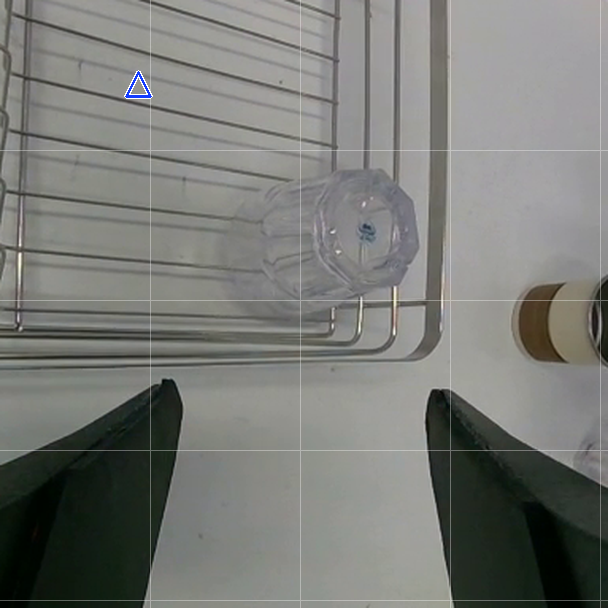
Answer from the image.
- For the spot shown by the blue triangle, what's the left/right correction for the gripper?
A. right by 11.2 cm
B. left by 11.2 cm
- B. left by 11.2 cm
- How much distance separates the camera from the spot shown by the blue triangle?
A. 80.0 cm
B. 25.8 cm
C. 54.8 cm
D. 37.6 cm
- D. 37.6 cm
